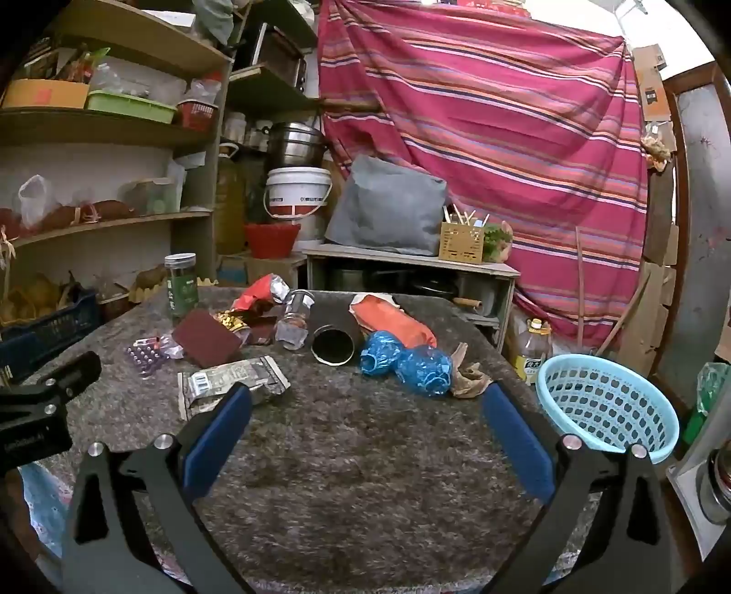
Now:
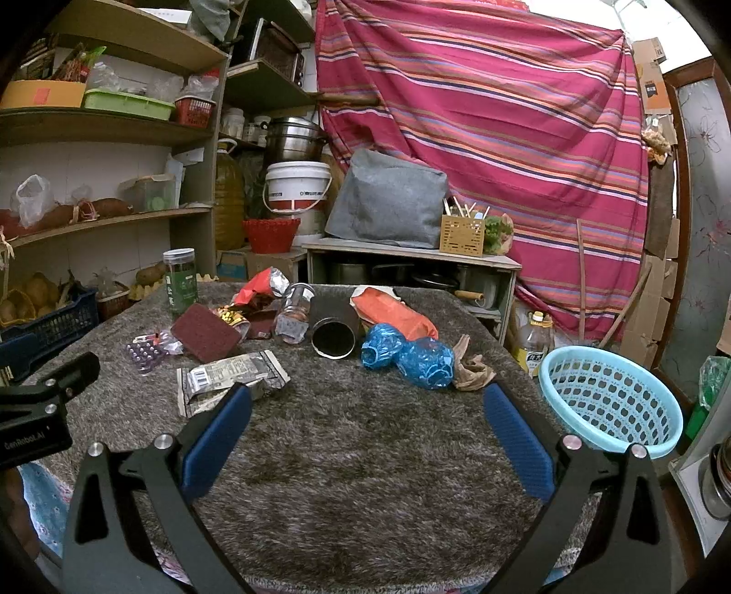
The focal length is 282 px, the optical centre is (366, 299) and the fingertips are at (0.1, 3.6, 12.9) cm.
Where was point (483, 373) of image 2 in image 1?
[480, 381]
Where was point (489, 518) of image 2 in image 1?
[484, 522]
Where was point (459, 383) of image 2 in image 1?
[456, 391]
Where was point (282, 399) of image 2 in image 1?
[282, 405]
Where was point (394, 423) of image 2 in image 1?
[392, 429]
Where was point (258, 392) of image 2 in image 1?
[258, 397]
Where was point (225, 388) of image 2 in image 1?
[226, 391]
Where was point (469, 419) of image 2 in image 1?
[466, 426]
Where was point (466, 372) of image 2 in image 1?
[463, 380]
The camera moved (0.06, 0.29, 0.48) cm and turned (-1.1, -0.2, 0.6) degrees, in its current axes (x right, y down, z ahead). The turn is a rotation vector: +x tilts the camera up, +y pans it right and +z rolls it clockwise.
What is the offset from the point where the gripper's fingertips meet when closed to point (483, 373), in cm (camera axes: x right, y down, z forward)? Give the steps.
In image 1: (480, 381)
Lens distortion: small
With the camera's turn undone = (480, 381) rotated by (1.1, 0.2, -0.6) degrees = (481, 374)
Disparity in x = 481 − 483 = -2 px, too small to triangulate
Estimated depth ≈ 27.7 cm
Right of the camera ≈ 12.5 cm
Down from the camera ≈ 7.9 cm
From the fingertips = (right, down, depth) − fingertips = (12.5, 7.9, 27.7) − (0.1, 3.6, 12.9) = (12.4, 4.3, 14.8) cm
Between the fingers? no
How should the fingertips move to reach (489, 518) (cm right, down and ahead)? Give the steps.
In image 1: (484, 522)
Lens distortion: too large to triangulate
Estimated depth ≈ 13.6 cm
Right of the camera ≈ 8.4 cm
Down from the camera ≈ 15.0 cm
From the fingertips = (right, down, depth) − fingertips = (8.4, 15.0, 13.6) − (0.1, 3.6, 12.9) = (8.3, 11.4, 0.7) cm
Between the fingers? no
